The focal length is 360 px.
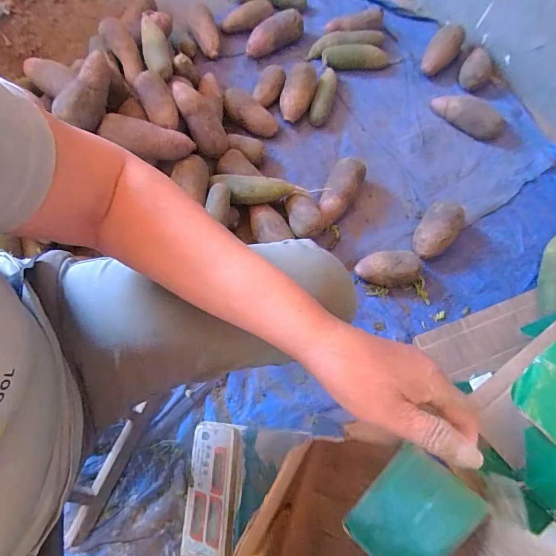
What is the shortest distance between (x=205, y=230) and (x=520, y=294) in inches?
31.66

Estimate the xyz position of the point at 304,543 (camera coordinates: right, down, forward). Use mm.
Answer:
(32, 354, 509)

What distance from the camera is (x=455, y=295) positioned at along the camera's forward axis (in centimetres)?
80.6

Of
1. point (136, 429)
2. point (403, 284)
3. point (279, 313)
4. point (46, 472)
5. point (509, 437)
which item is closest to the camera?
point (279, 313)

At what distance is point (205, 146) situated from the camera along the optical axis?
30.49 inches

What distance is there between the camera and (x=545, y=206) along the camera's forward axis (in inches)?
34.33

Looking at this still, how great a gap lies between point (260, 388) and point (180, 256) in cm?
52.5

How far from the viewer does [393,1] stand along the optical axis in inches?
40.73

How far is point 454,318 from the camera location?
0.796 metres

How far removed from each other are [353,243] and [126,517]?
688mm

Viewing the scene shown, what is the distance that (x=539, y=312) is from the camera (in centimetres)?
77.5

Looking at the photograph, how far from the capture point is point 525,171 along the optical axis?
893 mm

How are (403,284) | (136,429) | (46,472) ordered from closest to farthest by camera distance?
(46,472) → (136,429) → (403,284)

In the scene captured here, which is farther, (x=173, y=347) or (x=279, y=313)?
(x=173, y=347)

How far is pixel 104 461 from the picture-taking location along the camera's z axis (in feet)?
2.107

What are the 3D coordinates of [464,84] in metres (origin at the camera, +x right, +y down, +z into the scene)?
(0.474, -0.502, 0.943)

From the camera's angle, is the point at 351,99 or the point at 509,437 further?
the point at 351,99

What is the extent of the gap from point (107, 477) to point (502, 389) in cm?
65.3

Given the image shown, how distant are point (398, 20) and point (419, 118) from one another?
343 millimetres

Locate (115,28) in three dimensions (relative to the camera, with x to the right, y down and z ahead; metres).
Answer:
(-0.356, -0.546, 0.731)

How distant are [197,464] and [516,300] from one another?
72.3cm

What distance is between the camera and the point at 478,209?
88.0cm

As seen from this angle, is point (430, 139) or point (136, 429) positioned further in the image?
point (430, 139)
